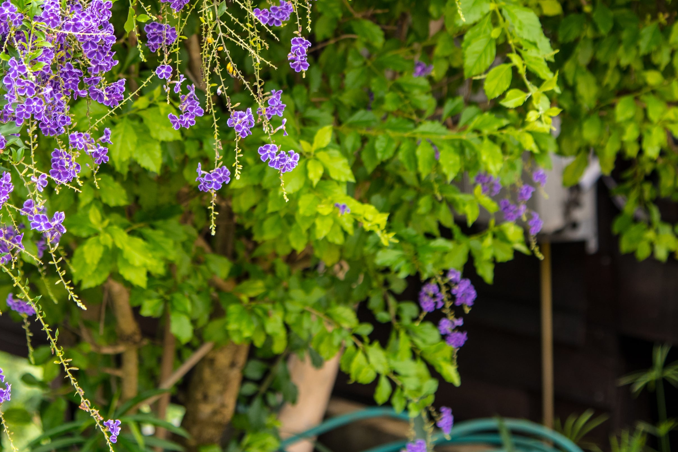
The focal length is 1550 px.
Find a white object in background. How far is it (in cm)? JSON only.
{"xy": [568, 202], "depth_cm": 236.8}
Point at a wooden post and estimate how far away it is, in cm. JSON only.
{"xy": [547, 330], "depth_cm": 249.7}
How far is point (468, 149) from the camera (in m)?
1.624
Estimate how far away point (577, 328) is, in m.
2.521
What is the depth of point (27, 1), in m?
1.311
